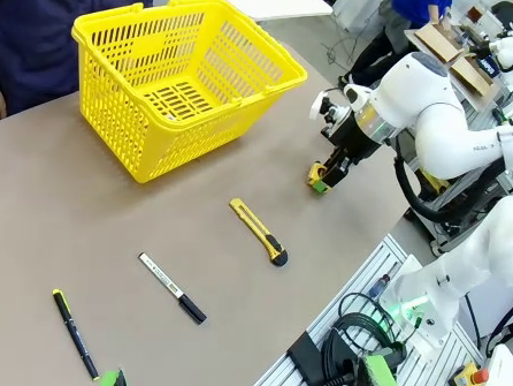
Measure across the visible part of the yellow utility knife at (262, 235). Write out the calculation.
Real size ≈ 14.2 cm
Edges: (233, 199), (284, 262)
Size in the image = sqrt((284 - 233)^2 + (262 - 199)^2) = 81 px
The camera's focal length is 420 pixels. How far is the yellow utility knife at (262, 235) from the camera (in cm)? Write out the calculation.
Distance from the camera = focal length * real size / size in the image = 420 * 14.2 / 81 = 73.6 cm
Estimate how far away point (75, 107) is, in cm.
71.0
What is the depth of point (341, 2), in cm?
392.8
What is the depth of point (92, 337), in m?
0.537
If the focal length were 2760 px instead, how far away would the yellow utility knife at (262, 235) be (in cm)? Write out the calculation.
Distance from the camera = focal length * real size / size in the image = 2760 * 14.2 / 81 = 483.9 cm
